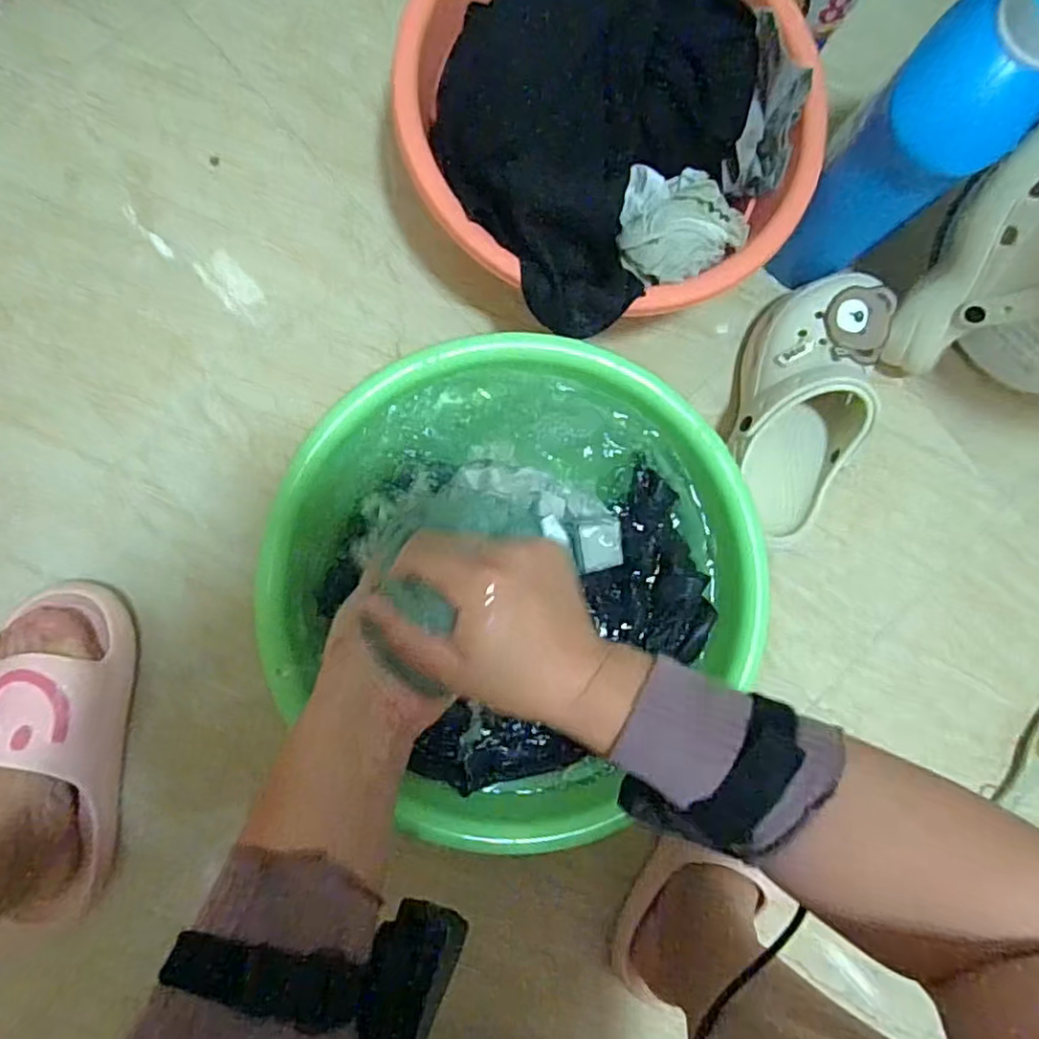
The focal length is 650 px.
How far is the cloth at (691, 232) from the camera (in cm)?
52.1
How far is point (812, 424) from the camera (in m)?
0.549
